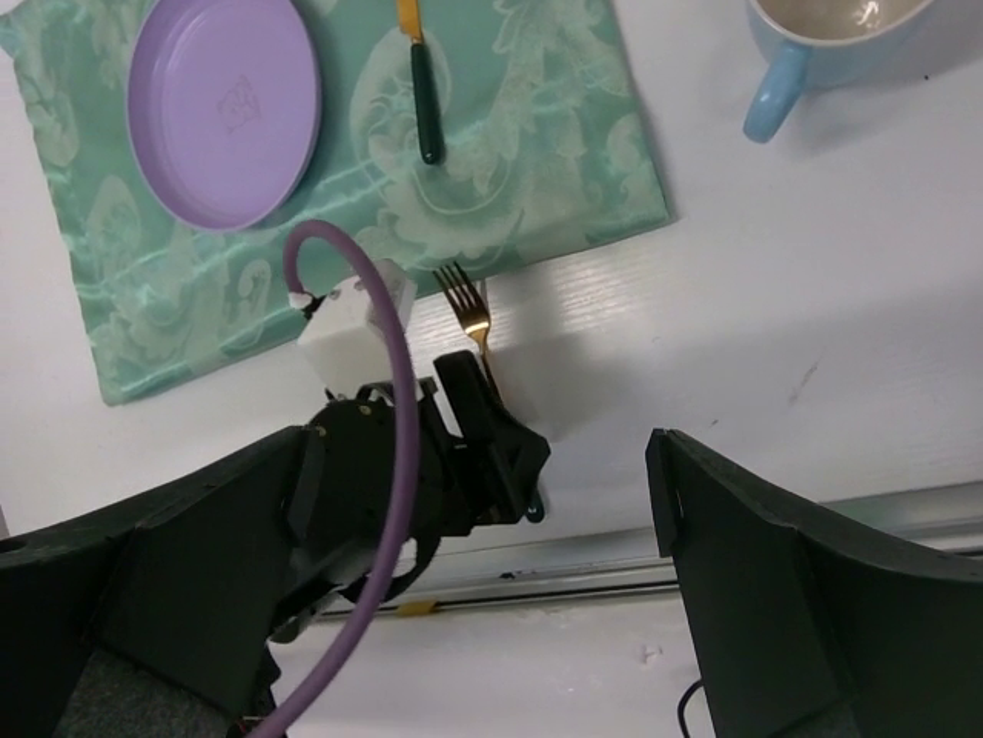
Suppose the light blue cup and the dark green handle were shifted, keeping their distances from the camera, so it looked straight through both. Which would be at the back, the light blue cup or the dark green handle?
The dark green handle.
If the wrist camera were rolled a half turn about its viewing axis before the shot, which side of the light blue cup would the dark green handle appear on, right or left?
Right.
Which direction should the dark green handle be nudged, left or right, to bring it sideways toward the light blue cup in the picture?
Right.
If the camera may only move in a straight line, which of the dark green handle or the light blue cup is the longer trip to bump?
The dark green handle.
